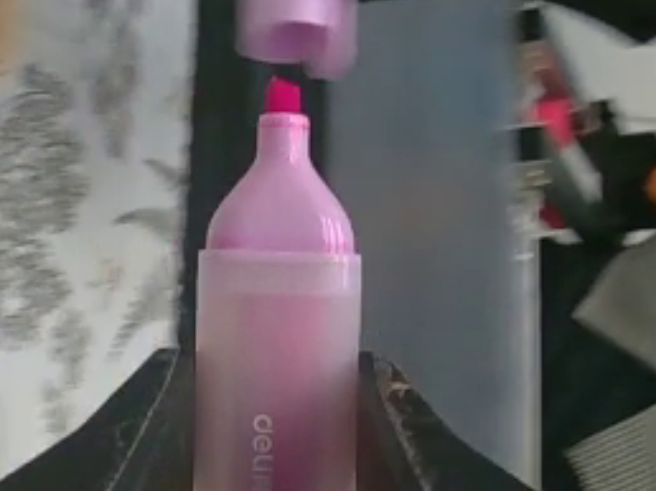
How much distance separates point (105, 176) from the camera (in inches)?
12.12

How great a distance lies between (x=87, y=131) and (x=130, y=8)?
2.00 inches

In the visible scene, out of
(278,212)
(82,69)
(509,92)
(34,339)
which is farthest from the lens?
(509,92)

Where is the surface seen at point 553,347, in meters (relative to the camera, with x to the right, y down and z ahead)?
(0.232, 0.105, 1.045)

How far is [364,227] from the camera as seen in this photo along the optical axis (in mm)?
510

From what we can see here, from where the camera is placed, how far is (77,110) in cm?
29.7

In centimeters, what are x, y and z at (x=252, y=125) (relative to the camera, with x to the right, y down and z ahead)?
(-3.0, -4.8, 40.2)

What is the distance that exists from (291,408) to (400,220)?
0.43 meters

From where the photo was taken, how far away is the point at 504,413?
29.36 inches

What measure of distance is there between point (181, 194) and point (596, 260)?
78.9cm

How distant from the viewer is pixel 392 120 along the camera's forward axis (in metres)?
0.56

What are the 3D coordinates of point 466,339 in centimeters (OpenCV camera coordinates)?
(9.1, 6.2, 66.5)

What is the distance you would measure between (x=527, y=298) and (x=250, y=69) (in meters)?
0.50

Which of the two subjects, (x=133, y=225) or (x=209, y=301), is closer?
(x=209, y=301)

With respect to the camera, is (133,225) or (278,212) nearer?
(278,212)

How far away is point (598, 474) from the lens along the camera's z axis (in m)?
1.02

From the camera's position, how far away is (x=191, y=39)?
36.1 centimetres

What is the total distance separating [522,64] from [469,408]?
1.157 ft

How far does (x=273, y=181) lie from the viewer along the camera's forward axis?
0.14 metres

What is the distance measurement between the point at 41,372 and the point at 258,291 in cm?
15.7

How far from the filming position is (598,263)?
1062 millimetres

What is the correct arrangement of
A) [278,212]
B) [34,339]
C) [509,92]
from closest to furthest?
[278,212]
[34,339]
[509,92]
